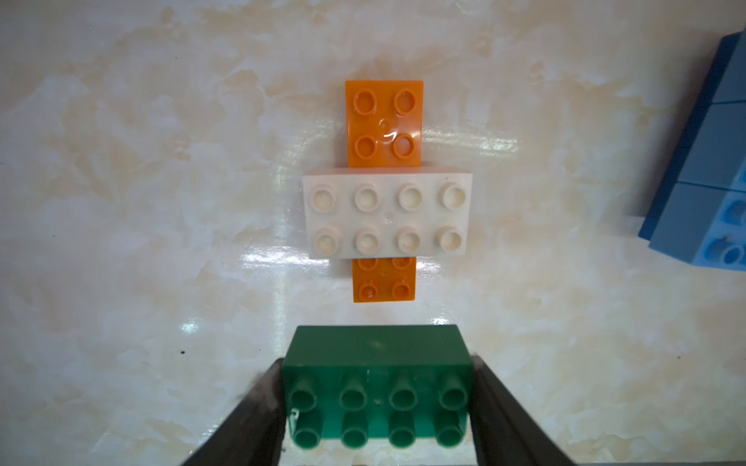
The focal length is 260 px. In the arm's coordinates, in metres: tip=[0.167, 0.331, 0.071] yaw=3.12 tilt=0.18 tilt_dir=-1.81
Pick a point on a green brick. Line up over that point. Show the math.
Green brick: pixel (374, 381)
Going straight down, the gripper lands at: (374, 376)
Offset right in the picture ~ 0.000 m
Offset up in the picture ~ 0.014 m
Picture right, in the arm's axes = (cos(yaw), sin(yaw)) = (cos(3.12), sin(3.12)) = (-1.000, 0.022)
Picture up, in the arm's axes = (-sin(yaw), cos(yaw)) = (-0.022, -1.000)
Move = offset right * picture right + offset up * picture up = 0.000 * (-1.000, 0.022) + 0.014 * (-0.022, -1.000) = (0.000, -0.014) m
New position = tip + move = (0.167, 0.331) + (0.000, -0.014) = (0.167, 0.317) m
Length of the move = sqrt(0.000**2 + (-0.014)**2) = 0.014 m
Lined up before moving (within 0.02 m)? 0.014 < 0.02, so yes
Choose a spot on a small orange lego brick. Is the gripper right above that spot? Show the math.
Small orange lego brick: pixel (384, 279)
Going straight down, the gripper lands at: (374, 376)
Offset right in the picture ~ 0.007 m
Offset up in the picture ~ 0.018 m
Picture right, in the arm's axes = (cos(yaw), sin(yaw)) = (cos(3.12), sin(3.12)) = (-1.000, 0.022)
Picture up, in the arm's axes = (-sin(yaw), cos(yaw)) = (-0.022, -1.000)
Move = offset right * picture right + offset up * picture up = 0.007 * (-1.000, 0.022) + 0.018 * (-0.022, -1.000) = (-0.007, -0.018) m
New position = tip + move = (0.167, 0.331) + (-0.007, -0.018) = (0.160, 0.313) m
Length of the move = sqrt((-0.007)**2 + (-0.018)**2) = 0.019 m
Lined up (within 0.02 m)? 0.019 < 0.02, so yes
